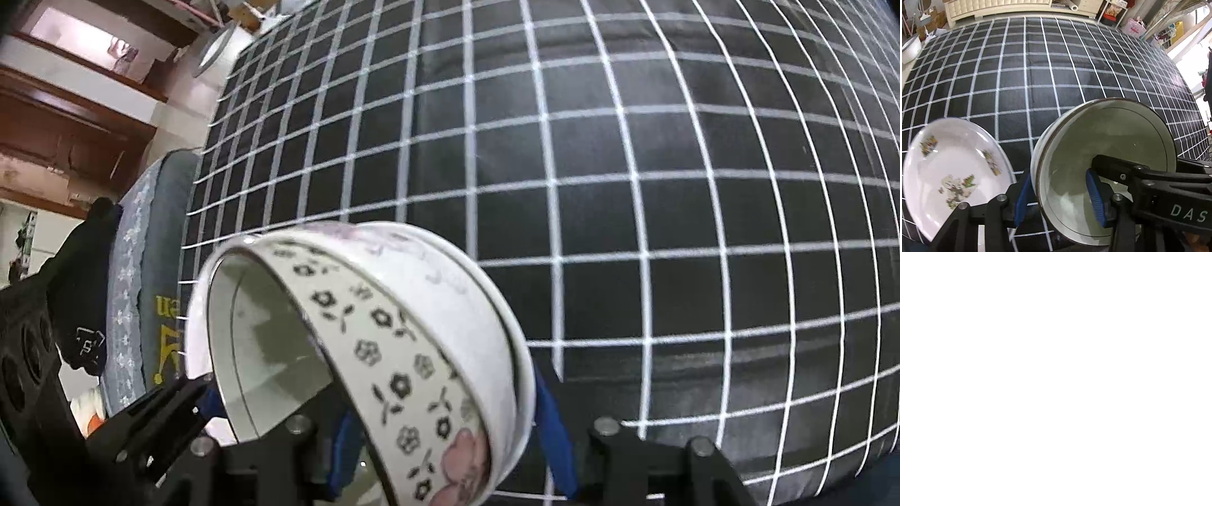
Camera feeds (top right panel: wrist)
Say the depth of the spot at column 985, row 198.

Around 0.133 m.

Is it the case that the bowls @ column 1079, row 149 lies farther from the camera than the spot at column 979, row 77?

no

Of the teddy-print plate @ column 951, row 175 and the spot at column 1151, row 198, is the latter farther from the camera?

no

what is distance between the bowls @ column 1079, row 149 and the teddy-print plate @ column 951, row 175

0.164 m

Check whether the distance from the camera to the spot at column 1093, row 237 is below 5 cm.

no

